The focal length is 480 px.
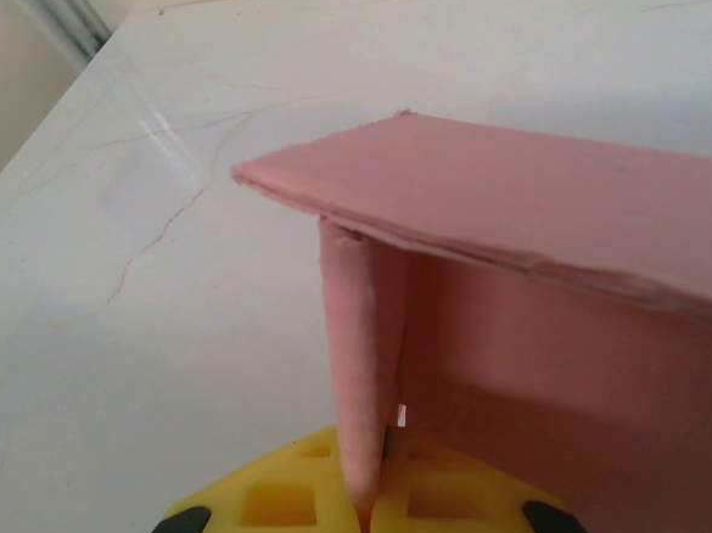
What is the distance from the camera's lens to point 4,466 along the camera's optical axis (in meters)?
0.232

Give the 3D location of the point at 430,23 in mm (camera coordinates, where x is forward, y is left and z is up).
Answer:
(334, -52, 169)

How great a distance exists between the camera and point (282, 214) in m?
0.273

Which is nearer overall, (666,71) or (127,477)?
(127,477)

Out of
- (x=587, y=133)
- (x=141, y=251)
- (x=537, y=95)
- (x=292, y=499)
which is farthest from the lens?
(x=141, y=251)

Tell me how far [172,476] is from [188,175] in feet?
0.623

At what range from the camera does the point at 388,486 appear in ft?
0.222

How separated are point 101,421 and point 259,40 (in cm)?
30.3

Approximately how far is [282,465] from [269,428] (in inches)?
5.47

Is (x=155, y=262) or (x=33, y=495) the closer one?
(x=33, y=495)

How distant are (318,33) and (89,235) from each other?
22.1 centimetres

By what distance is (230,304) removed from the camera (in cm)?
24.8

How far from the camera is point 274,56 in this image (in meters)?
0.366

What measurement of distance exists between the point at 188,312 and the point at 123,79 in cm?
26.9

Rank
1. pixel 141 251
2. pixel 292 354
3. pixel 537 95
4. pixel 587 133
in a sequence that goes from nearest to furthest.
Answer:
pixel 292 354 → pixel 587 133 → pixel 537 95 → pixel 141 251

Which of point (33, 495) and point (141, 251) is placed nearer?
point (33, 495)

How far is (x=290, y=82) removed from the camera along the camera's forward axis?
342 millimetres

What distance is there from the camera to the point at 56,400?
24.5 cm

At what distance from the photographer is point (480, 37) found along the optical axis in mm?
310

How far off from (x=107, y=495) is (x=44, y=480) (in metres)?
0.039

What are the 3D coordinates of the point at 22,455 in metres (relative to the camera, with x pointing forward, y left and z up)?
(0.233, 0.164, -0.093)

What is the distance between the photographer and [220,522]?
59 mm

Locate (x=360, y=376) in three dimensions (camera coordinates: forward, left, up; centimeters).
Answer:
(6.6, -0.1, -1.5)
